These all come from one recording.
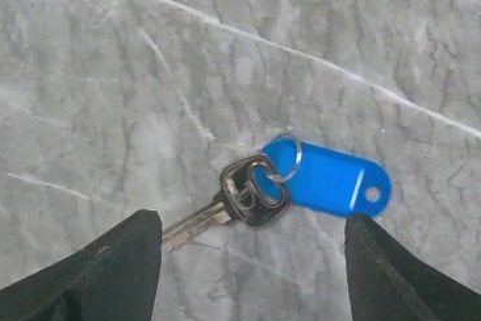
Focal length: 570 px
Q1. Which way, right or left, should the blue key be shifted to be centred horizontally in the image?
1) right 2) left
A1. 2)

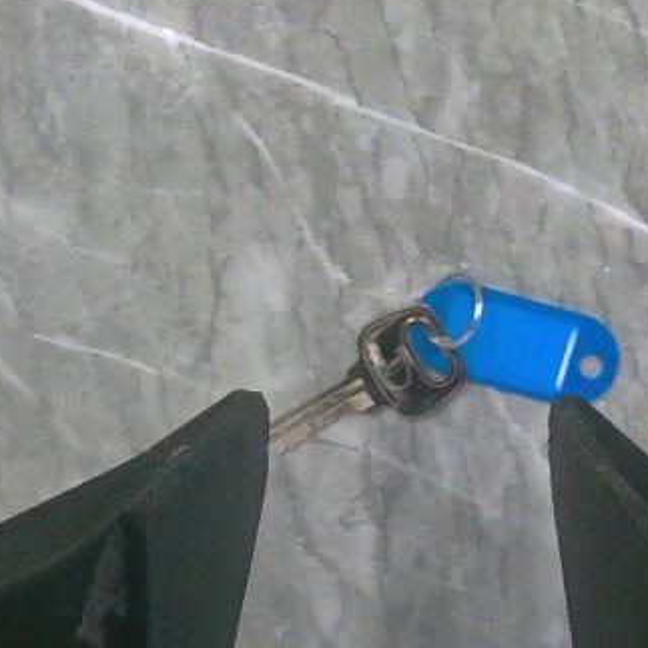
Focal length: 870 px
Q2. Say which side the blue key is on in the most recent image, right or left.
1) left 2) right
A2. 2)

